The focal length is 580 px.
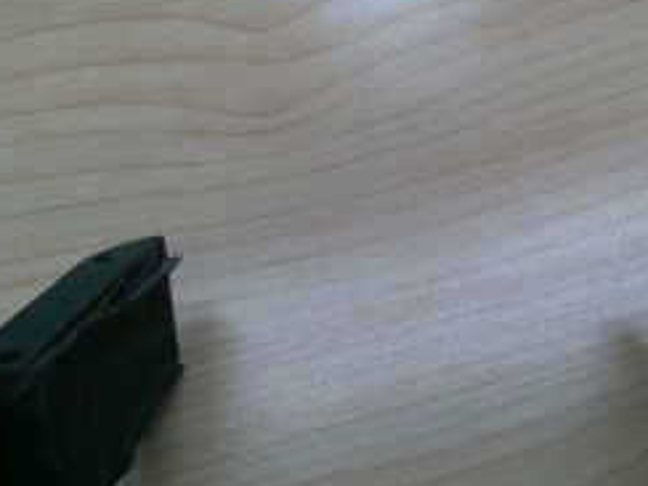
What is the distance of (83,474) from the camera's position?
0.07m

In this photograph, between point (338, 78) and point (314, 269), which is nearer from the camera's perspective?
point (314, 269)

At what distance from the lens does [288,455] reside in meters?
0.10

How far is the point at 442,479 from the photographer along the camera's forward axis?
0.09 m

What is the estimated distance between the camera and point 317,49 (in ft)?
0.44

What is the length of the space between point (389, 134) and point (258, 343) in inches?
2.03

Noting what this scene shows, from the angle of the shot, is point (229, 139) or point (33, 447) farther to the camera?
point (229, 139)

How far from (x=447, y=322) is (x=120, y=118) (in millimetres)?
82

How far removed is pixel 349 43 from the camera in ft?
0.44

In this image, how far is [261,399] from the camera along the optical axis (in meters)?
0.10

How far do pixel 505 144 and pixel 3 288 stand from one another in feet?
0.34

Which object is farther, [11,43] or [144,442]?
[11,43]

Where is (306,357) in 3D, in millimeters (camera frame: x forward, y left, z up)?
(101, 3, -20)

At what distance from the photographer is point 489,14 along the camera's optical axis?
0.14 meters

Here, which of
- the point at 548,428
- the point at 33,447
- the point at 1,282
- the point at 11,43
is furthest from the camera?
the point at 11,43

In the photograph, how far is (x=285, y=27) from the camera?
0.14 metres

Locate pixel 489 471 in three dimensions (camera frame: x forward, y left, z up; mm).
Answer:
(90, -27, -37)

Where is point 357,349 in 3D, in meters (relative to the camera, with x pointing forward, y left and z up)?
(0.100, -0.006, -0.019)

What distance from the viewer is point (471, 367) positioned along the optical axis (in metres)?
0.10

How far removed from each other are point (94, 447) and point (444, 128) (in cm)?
8.8

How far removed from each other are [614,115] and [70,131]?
11.7 centimetres

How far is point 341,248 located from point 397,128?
0.03m

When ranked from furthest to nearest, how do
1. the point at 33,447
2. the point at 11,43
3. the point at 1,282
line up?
the point at 11,43, the point at 1,282, the point at 33,447
